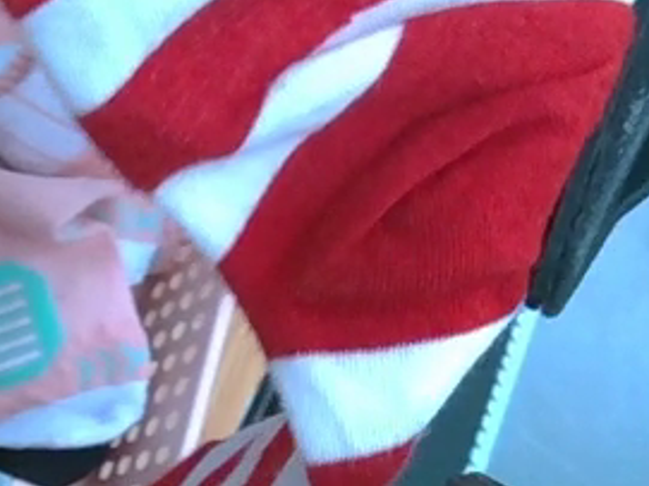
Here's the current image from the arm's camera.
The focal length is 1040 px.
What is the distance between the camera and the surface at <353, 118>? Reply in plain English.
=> Somewhere near 13.3 cm.
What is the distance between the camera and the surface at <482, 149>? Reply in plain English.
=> Somewhere near 13.7 cm.
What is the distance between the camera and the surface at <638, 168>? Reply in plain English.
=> Somewhere near 17.8 cm.
